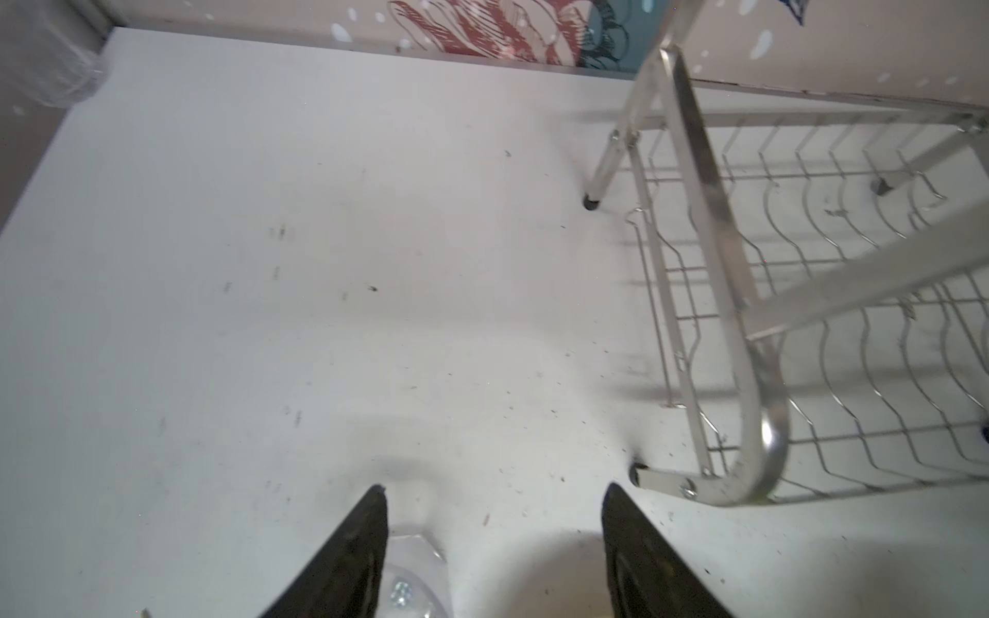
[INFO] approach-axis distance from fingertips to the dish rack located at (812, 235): 27 centimetres.
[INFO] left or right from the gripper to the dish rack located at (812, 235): Right.
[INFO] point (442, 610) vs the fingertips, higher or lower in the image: Lower.
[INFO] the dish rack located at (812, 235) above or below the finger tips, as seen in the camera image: Above.
